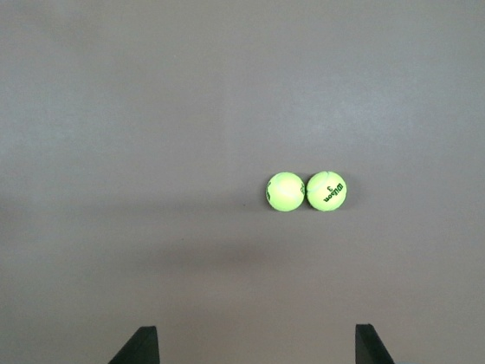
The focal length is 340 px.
Operator: Tell me if the tennis ball at (286, 186) would slide into a 10 centimetres opening without touching the sides. True or false?
Robot: true
Operator: How far does the tennis ball at (286, 186) lie from the point of view of this shot?
Robot: roughly 56 centimetres
